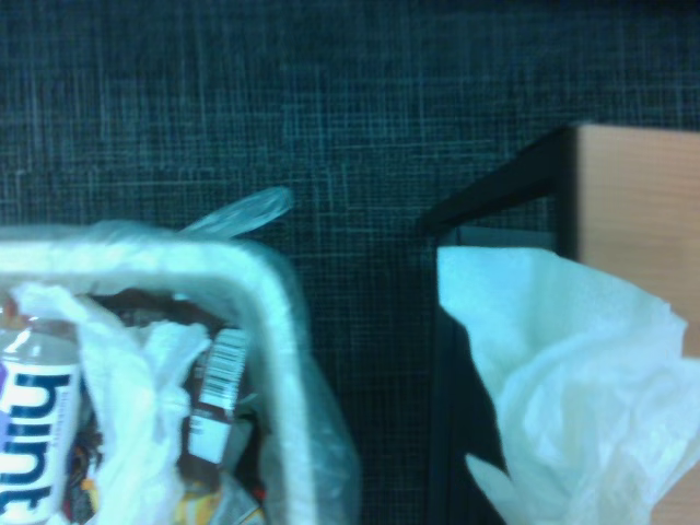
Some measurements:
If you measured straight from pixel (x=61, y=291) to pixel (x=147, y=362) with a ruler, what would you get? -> Approximately 5.0 centimeters.
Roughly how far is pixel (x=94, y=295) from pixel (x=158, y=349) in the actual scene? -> I get 4.1 centimeters.
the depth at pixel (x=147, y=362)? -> Around 30.9 centimeters.
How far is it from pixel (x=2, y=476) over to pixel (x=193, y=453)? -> About 8.7 centimeters apart.
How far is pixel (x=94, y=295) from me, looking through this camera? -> It's 31.6 centimeters away.
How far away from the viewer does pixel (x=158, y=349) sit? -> Depth: 31.0 centimeters.
